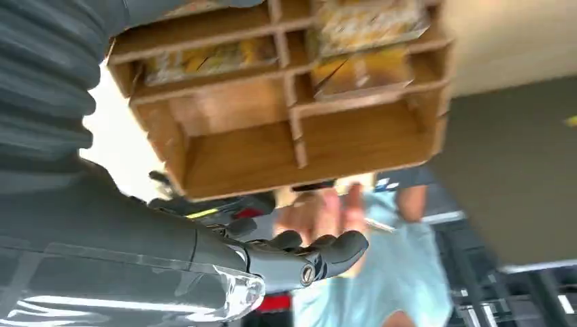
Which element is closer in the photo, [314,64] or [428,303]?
[314,64]

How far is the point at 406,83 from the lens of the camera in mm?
172

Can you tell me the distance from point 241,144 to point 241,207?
7.76 inches

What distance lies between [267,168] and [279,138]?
0.101 ft

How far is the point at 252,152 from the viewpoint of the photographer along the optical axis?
0.852ft

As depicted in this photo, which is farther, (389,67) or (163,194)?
(163,194)

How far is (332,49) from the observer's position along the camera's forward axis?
0.164 m

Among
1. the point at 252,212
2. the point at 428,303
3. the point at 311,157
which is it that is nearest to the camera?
the point at 311,157

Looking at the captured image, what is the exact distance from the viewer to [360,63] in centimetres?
17.7

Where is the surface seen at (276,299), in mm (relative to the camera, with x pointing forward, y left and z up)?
(1198, 51, -546)

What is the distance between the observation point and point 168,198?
49.0 cm

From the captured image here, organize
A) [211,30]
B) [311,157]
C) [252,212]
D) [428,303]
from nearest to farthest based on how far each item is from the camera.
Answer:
[211,30]
[311,157]
[252,212]
[428,303]

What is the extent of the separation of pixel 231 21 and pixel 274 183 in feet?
0.404

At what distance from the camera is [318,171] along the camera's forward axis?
236 mm

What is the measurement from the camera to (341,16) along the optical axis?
161 millimetres

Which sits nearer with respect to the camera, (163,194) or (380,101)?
(380,101)

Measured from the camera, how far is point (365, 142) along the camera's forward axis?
0.787ft

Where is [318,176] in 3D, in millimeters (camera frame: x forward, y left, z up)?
(233, -23, -8)

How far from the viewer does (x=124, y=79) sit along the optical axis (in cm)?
18.4

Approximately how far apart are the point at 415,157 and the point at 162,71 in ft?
0.621

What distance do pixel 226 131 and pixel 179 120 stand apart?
0.042 metres

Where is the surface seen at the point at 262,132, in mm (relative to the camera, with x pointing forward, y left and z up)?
(268, 24, 30)

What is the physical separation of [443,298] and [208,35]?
2.623ft
